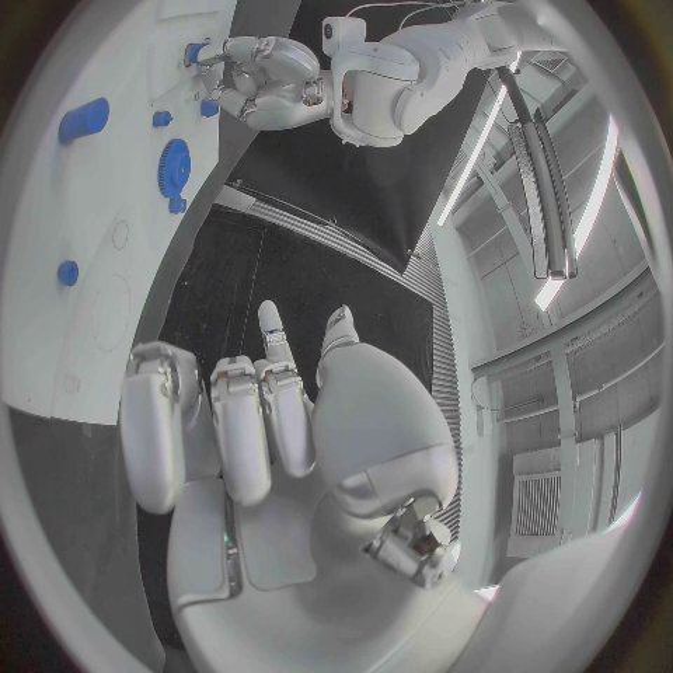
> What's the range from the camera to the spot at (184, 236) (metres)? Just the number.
0.240
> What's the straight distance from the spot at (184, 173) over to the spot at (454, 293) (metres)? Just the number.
2.074
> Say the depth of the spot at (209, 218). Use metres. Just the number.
0.667
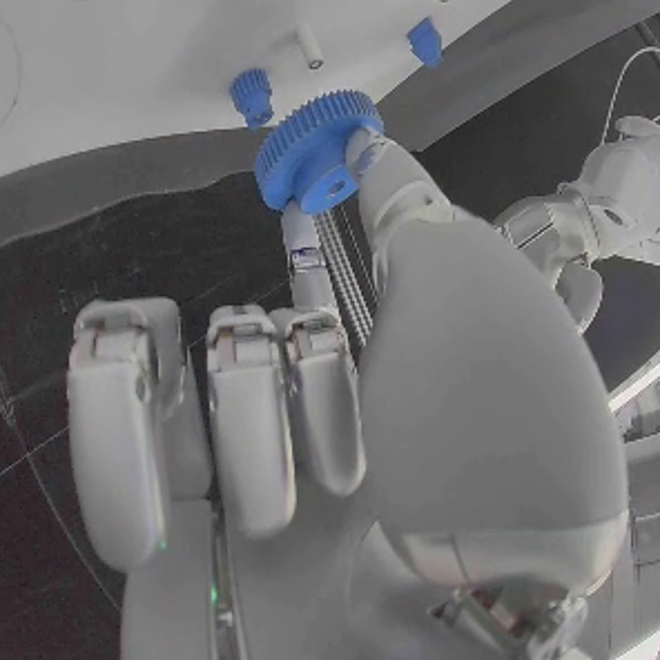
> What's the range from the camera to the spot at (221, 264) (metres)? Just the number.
0.654
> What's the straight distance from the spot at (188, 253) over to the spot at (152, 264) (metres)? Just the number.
0.080
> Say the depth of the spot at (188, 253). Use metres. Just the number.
0.609
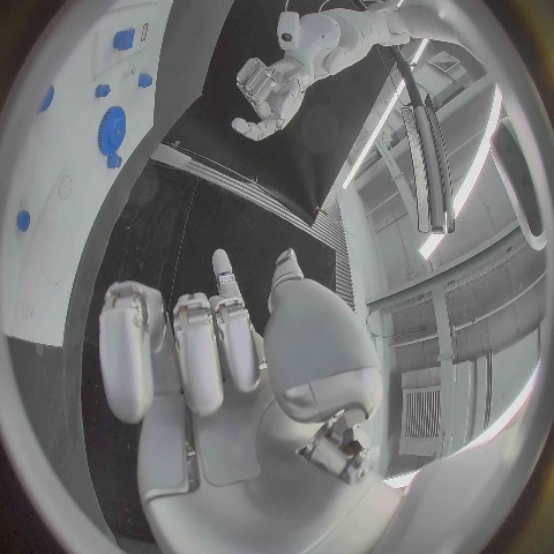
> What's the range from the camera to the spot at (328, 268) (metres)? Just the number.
1.230
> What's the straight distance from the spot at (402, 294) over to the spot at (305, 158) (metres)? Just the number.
1.678
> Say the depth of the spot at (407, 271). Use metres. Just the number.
1.733
